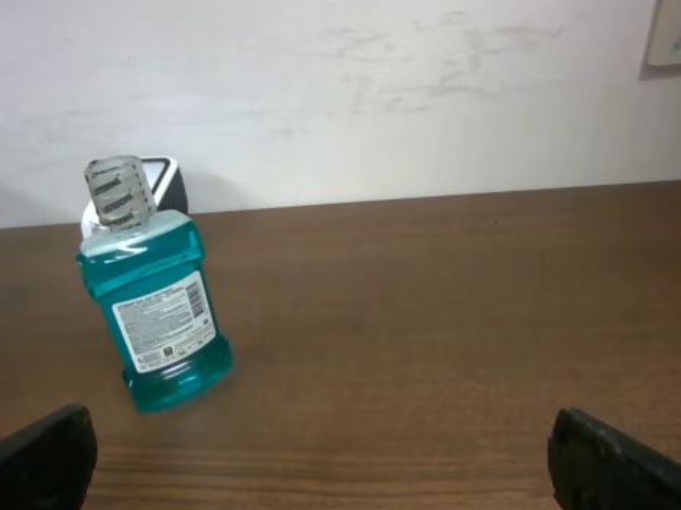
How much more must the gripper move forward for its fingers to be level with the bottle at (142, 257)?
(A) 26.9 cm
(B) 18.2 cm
(B)
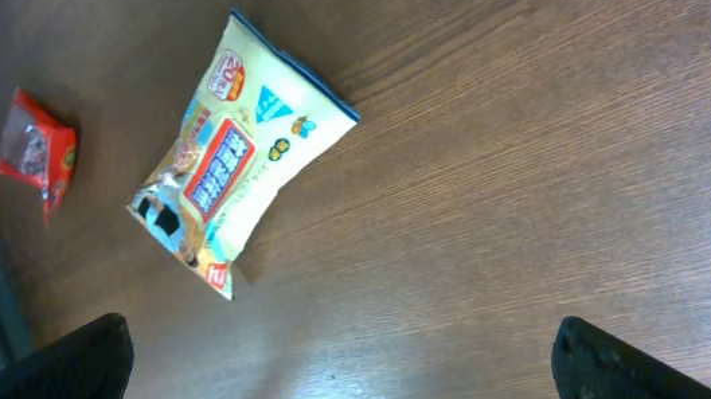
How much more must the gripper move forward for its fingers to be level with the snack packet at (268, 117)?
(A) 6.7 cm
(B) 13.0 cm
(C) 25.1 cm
(C)
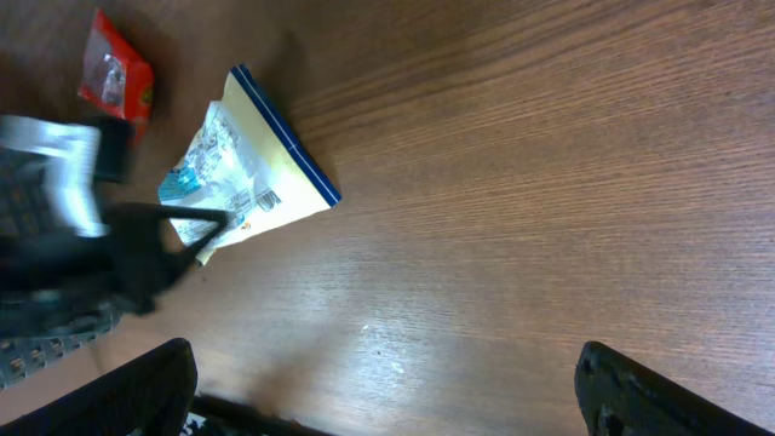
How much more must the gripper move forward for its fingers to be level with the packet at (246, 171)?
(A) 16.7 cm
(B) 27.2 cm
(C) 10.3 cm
(B)
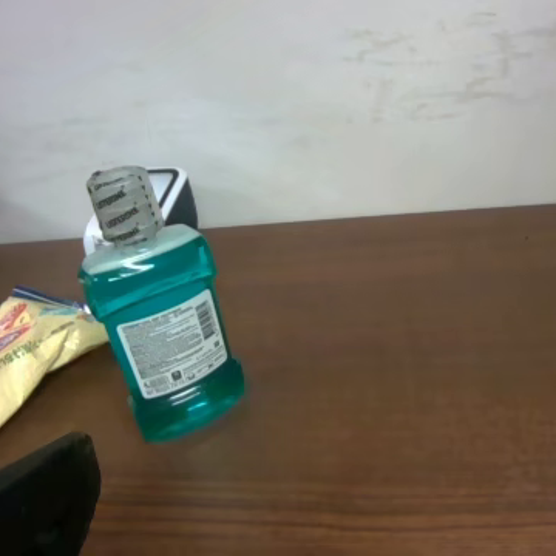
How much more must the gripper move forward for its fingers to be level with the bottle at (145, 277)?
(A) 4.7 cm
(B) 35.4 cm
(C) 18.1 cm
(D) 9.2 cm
(C)
